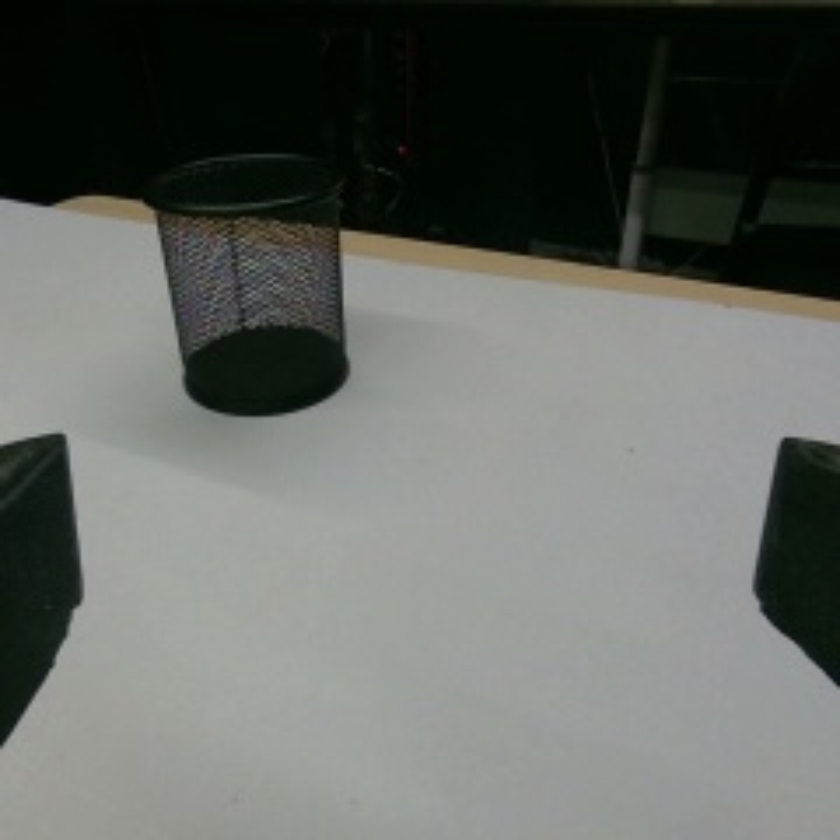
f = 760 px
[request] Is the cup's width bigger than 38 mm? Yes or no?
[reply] Yes
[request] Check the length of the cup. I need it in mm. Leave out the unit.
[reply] 126
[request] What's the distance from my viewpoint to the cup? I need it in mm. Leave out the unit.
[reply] 331
